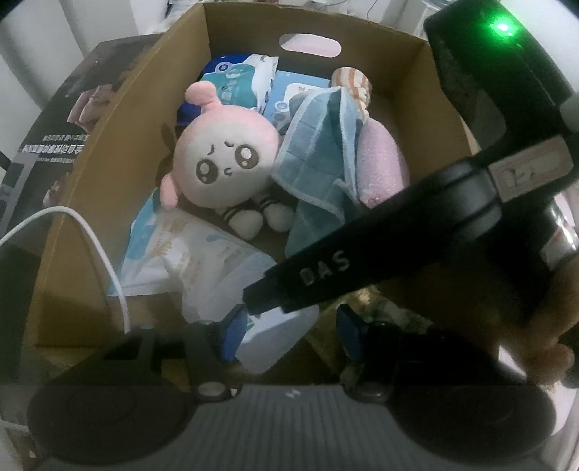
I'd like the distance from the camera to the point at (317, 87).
11.2 inches

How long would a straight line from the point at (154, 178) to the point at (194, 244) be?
3.6 inches

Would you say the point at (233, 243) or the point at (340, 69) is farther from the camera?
The point at (340, 69)

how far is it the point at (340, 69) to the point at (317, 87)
1.7 inches

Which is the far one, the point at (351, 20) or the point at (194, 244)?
The point at (351, 20)

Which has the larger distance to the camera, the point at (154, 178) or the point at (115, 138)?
The point at (154, 178)

